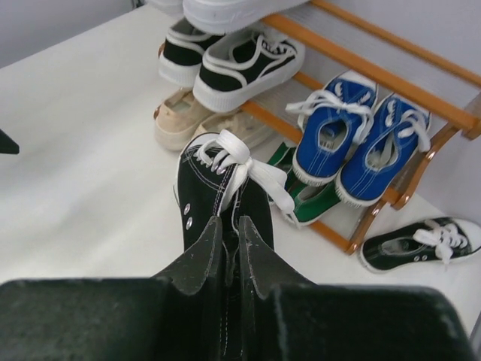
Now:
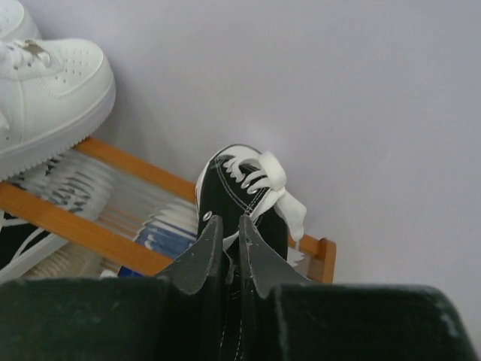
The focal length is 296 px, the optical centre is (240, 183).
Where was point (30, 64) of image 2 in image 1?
out of view
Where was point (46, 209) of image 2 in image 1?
[301, 29]
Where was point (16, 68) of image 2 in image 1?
out of view
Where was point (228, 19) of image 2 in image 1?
out of view
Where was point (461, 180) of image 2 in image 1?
out of view
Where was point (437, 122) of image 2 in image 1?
out of view
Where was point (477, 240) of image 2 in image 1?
out of view
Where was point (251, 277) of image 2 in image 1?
on the gripper
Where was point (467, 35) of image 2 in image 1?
out of view
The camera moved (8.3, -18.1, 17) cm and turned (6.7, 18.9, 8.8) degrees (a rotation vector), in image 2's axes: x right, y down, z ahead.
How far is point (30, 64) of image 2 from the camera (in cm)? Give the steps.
In image 1: out of view, so can't triangulate
Estimated depth ≈ 24.8 cm
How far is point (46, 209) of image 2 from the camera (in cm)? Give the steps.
In image 1: (301, 29)
Lens distortion: small
Corrected for the turn = (301, 29) rotated by (-6.7, -18.9, -8.8) degrees = (182, 71)
Shift in y = 71 − 209 = -138 px
Pixels from centre = 71 − 183 = -112 px
Depth = (focal length × move down − pixels from centre × move ahead) / shift = (296 × (-18.1) − (-112) × 17) / (-138) = (-5357.6 − (-1904)) / (-138) = -3453.6 / (-138) = 25.0 cm
